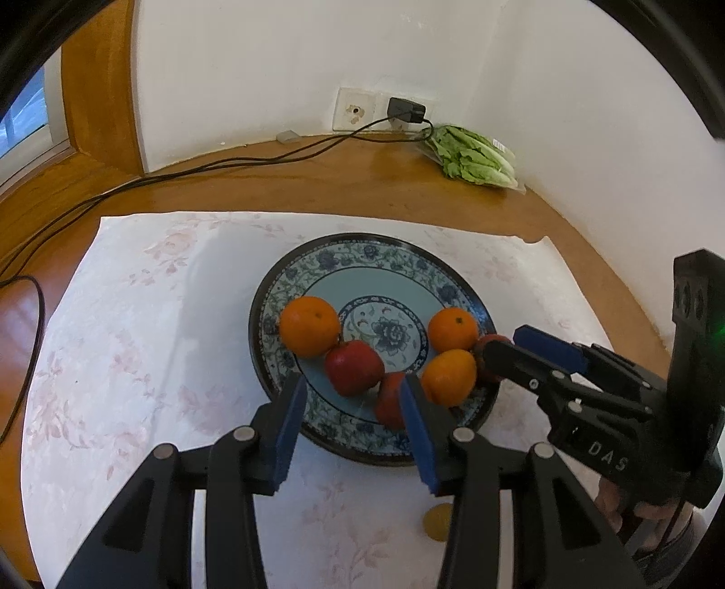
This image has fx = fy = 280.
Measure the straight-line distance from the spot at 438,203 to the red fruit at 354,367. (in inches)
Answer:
11.6 inches
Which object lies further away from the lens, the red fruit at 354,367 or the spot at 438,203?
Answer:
The spot at 438,203 is more distant.
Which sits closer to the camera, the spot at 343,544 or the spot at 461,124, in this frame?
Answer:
Going with the spot at 343,544.
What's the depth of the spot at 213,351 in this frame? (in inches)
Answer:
Close to 6.3 inches.
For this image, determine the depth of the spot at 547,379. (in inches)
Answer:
It's about 4.3 inches away.
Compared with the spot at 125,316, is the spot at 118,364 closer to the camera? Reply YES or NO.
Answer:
YES
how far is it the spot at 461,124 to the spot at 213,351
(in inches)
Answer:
Somewhere around 31.0 inches.
